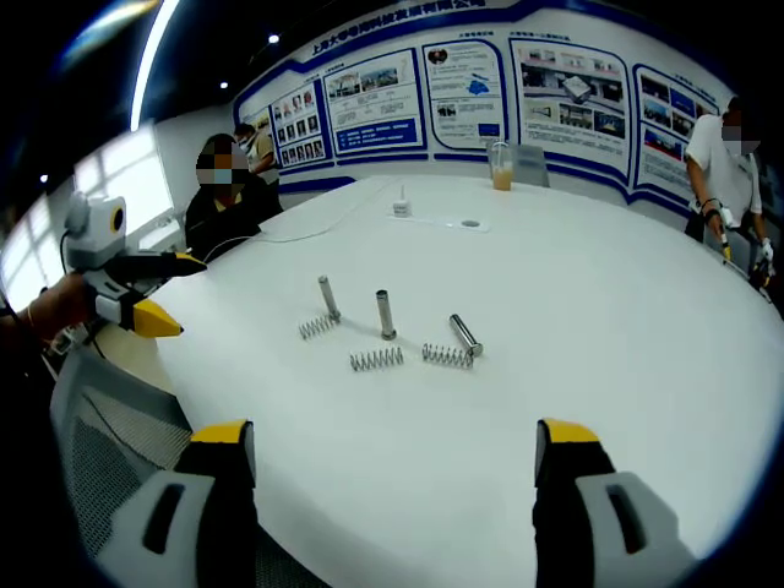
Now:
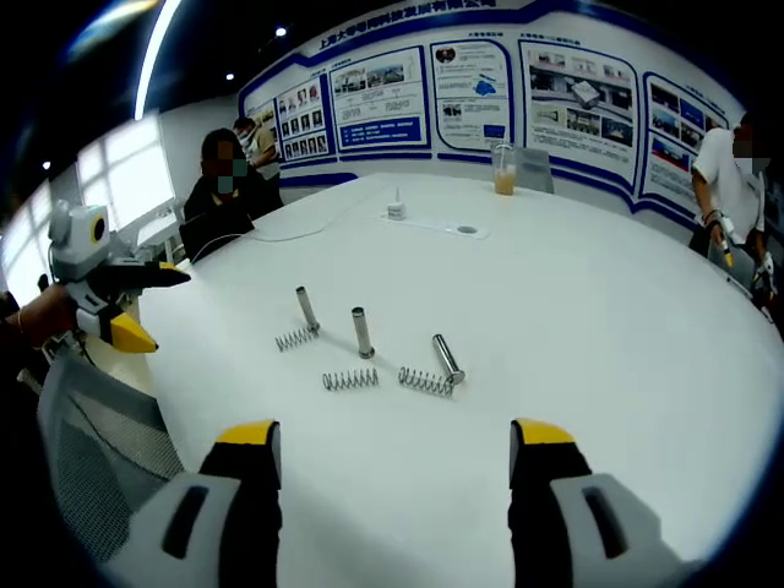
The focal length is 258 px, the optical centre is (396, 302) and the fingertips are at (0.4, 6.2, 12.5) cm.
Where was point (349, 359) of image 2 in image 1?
[372, 342]
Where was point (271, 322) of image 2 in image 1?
[292, 314]
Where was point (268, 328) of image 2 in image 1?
[290, 319]
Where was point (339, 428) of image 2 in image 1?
[369, 404]
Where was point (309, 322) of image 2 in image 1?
[331, 311]
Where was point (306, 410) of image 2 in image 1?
[333, 392]
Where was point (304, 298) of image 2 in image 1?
[326, 288]
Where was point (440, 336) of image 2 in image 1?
[456, 316]
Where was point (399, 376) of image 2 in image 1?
[423, 353]
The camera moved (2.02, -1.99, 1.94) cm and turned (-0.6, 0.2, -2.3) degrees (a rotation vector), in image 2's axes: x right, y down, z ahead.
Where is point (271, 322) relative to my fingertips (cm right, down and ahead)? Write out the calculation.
In image 1: (292, 314)
Lens distortion: too large to triangulate
Depth by eye ≈ 32.0 cm
Right of the camera ≈ -17.0 cm
Down from the camera ≈ 2.7 cm
From the fingertips = (right, down, depth) - fingertips = (-17.0, 2.7, 32.0) - (0.4, 6.2, 12.5) = (-17.4, -3.5, 19.5) cm
Between the fingers? no
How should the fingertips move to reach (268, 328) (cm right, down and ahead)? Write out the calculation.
In image 1: (290, 319)
Lens distortion: too large to triangulate
Depth by eye ≈ 30.9 cm
Right of the camera ≈ -16.8 cm
Down from the camera ≈ 3.5 cm
From the fingertips = (right, down, depth) - fingertips = (-16.8, 3.5, 30.9) - (0.4, 6.2, 12.5) = (-17.2, -2.7, 18.4) cm
Between the fingers? no
